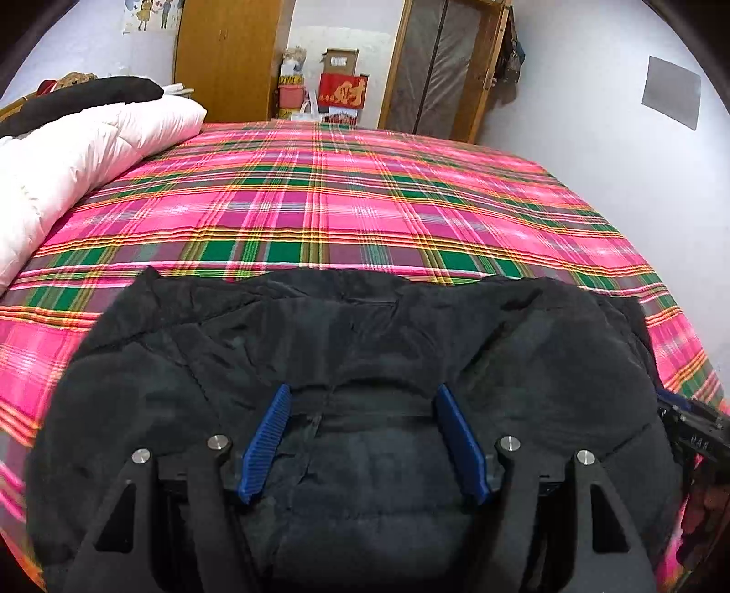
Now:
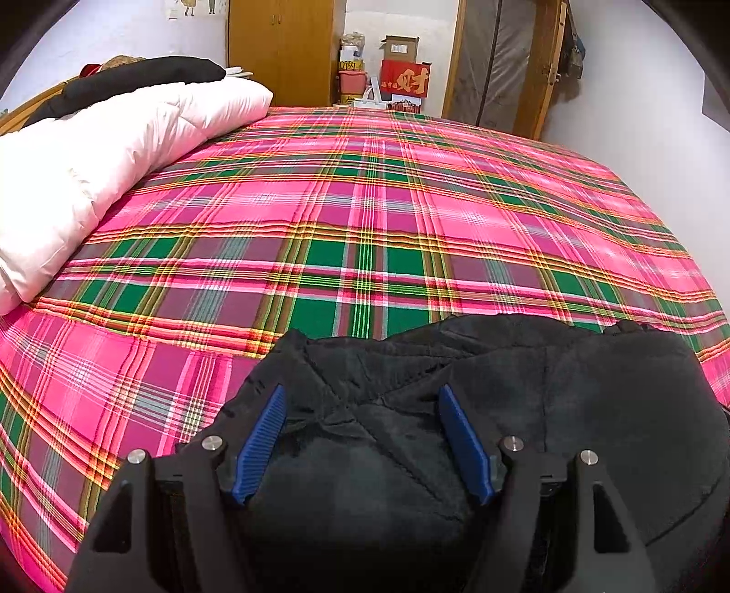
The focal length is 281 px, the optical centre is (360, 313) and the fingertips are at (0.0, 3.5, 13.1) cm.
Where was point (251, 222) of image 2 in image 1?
[164, 230]
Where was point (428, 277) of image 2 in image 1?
[303, 263]
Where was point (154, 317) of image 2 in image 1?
[83, 312]
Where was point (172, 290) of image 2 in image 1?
[97, 290]
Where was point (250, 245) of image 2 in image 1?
[159, 249]
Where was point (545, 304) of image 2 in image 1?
[425, 279]
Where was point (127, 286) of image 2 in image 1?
[64, 290]
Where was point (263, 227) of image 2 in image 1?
[172, 234]
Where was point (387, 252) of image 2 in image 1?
[270, 246]
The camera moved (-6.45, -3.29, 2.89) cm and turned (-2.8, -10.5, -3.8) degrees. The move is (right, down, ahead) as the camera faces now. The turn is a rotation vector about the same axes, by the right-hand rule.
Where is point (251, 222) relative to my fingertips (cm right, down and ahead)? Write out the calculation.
Same point in image 1: (164, 230)
Lens distortion: too large to triangulate
Estimated depth ≈ 28.9 cm
Right of the camera ≈ -12.3 cm
Down from the camera ≈ -10.3 cm
Offset = (right, down, depth) − fingertips = (-12.3, -10.3, 28.9) − (0.0, 3.5, 13.1) = (-12.3, -13.8, 15.8) cm
If I closed now, would that point be between the fingertips? no
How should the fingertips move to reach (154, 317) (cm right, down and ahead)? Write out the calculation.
Same point in image 1: (83, 312)
Lens distortion: too large to triangulate
Estimated depth ≈ 20.2 cm
Right of the camera ≈ -18.4 cm
Down from the camera ≈ 0.3 cm
Offset = (right, down, depth) − fingertips = (-18.4, 0.3, 20.2) − (0.0, 3.5, 13.1) = (-18.4, -3.2, 7.1) cm
If I closed now, would that point be between the fingertips? no
